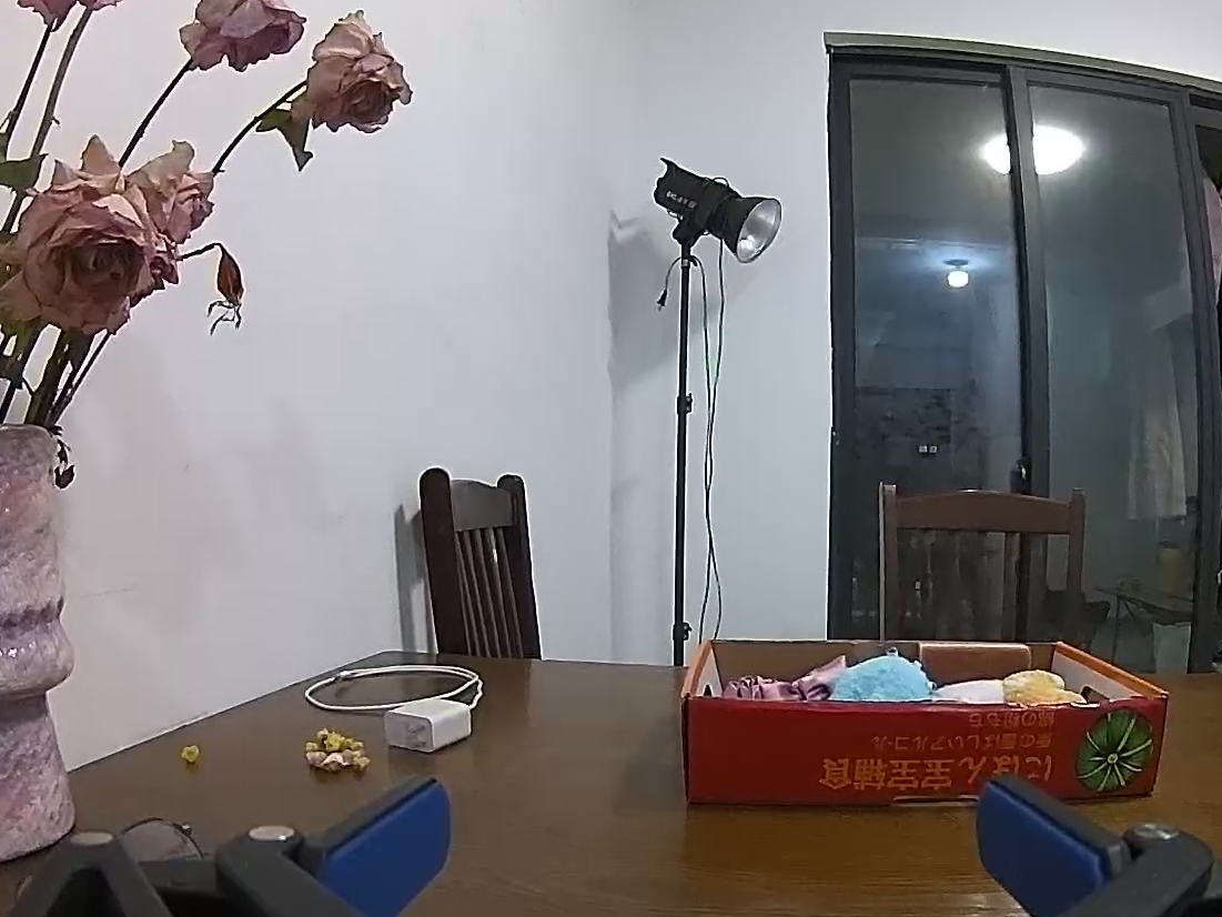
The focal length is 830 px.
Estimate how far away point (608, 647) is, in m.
2.253
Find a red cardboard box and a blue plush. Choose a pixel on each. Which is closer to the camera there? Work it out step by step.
Red cardboard box: at (796, 753), depth ≈ 51.1 cm
Blue plush: at (888, 678), depth ≈ 65.8 cm
Compare the depths: 51.1 < 65.8
Answer: red cardboard box
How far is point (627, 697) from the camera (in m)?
0.805
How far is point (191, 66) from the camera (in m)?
0.307
